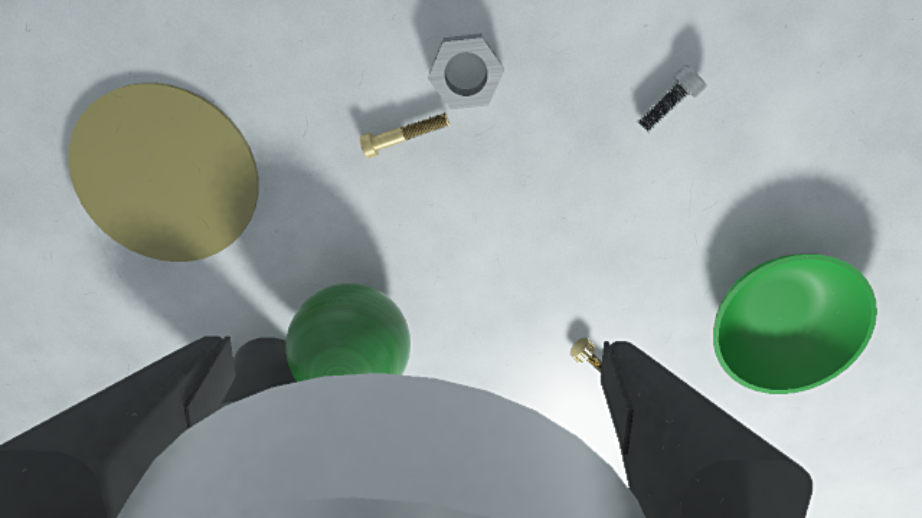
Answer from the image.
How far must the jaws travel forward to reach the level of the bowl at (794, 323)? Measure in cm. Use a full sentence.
In the gripper's forward direction, the gap from the tips to the bowl at (794, 323) measures 22.3 centimeters.
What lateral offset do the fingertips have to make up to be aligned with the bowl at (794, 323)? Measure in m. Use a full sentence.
The TCP must translate sideways to align with the bowl at (794, 323), by 0.202 meters right.
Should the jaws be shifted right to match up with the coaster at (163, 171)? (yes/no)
no
